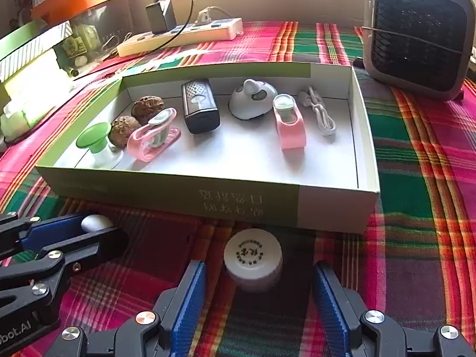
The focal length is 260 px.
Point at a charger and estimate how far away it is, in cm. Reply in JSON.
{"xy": [161, 17], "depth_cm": 38.4}
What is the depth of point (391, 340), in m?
0.06
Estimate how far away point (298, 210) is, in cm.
13.0
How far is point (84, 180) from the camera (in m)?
0.15
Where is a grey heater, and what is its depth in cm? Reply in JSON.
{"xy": [420, 33], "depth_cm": 17.7}
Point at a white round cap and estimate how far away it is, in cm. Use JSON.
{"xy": [254, 258], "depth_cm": 11.7}
